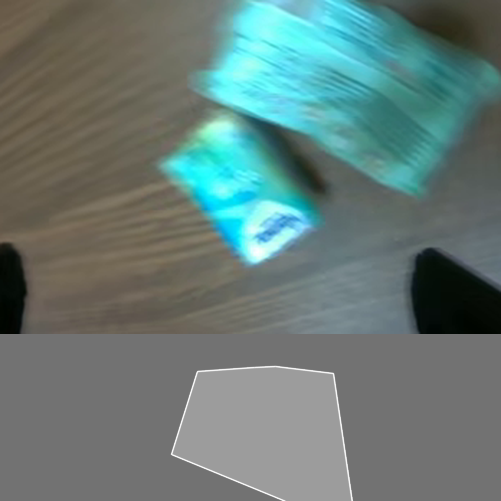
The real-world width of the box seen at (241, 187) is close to 0.075 metres.
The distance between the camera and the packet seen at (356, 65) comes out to 0.206 metres.
